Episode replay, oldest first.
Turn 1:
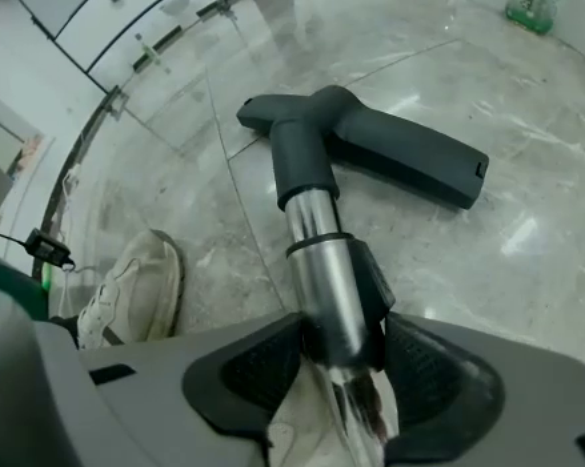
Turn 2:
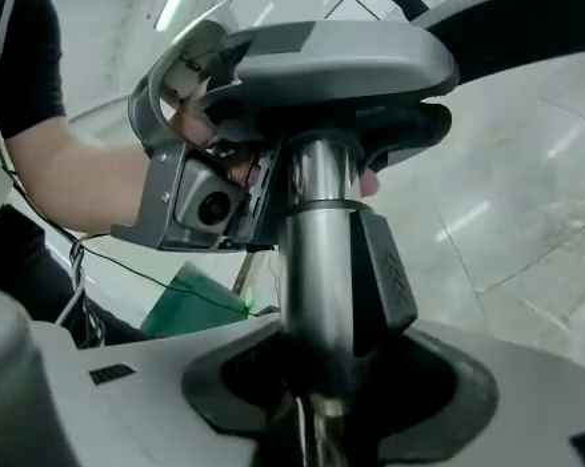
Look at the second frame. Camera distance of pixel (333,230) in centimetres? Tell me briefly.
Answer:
7 centimeters.
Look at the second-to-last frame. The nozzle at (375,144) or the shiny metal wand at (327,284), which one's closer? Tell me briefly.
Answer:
Closer: the shiny metal wand
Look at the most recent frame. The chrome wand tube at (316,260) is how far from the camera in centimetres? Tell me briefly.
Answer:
Somewhere near 7 centimeters.
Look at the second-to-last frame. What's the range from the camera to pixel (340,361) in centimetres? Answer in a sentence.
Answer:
It's roughly 9 centimeters from the lens.
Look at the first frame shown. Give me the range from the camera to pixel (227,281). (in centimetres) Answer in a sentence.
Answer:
It's about 19 centimeters away.
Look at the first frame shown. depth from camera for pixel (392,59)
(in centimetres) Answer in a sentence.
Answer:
The depth is 19 centimeters.
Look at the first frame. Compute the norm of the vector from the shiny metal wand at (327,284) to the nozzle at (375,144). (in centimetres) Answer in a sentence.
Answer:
It's about 10 centimeters.
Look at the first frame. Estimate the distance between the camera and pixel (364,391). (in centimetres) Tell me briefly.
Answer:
Around 8 centimeters.
